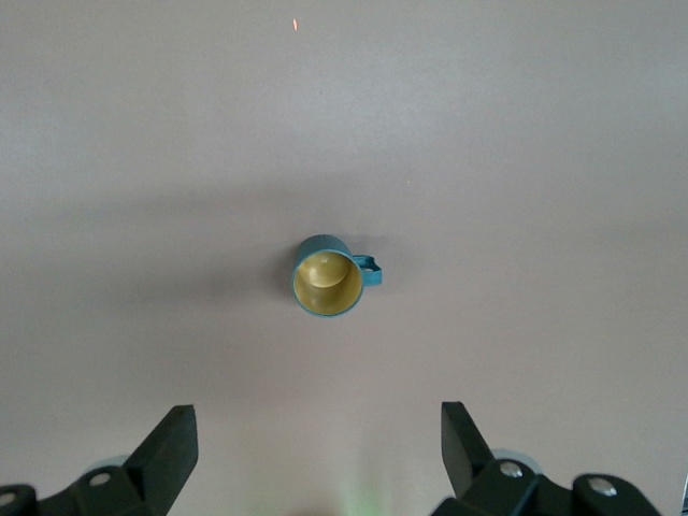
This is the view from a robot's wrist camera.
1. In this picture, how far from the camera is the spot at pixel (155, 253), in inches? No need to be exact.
That's 21in.
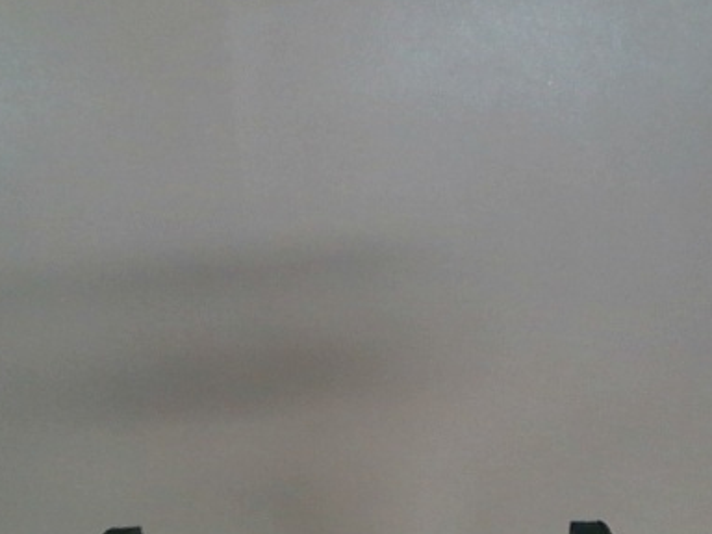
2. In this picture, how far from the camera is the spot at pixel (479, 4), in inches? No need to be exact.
That's 23in.
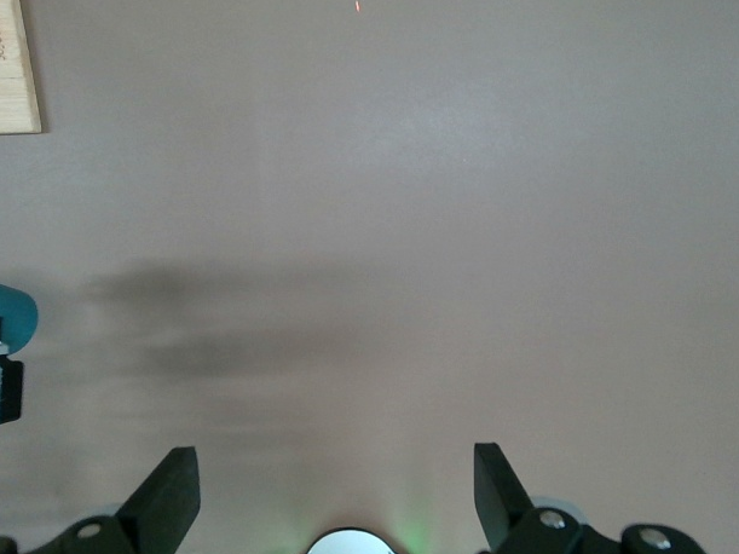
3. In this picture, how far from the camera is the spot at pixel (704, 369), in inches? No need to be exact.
That's 26in.
